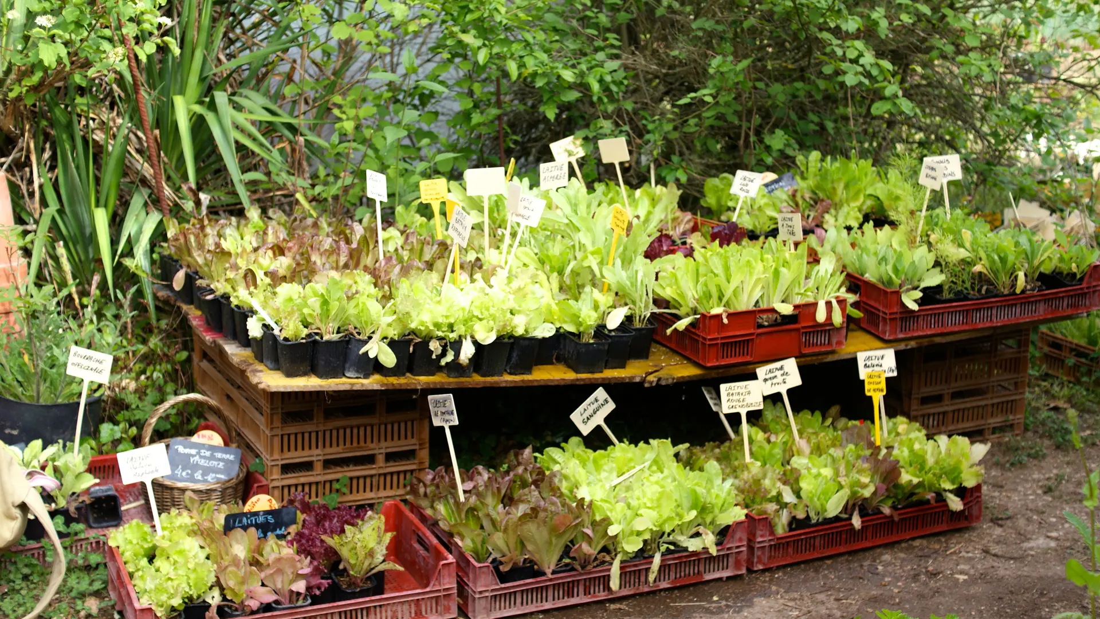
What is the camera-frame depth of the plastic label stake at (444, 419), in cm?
340.0
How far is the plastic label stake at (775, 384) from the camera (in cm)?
373.2
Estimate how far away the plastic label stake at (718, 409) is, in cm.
391.2
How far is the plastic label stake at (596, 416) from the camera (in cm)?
361.7
